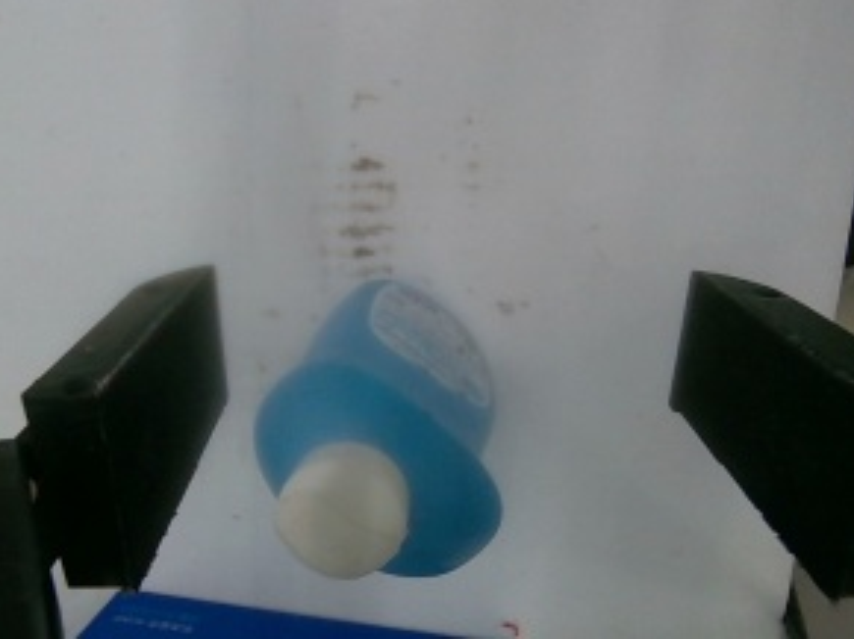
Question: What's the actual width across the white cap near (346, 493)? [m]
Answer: 0.032m

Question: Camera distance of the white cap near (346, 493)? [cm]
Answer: 15.3cm

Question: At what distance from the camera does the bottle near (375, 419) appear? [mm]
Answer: 178mm

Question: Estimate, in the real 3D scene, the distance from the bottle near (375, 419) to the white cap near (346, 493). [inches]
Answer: 1.1in

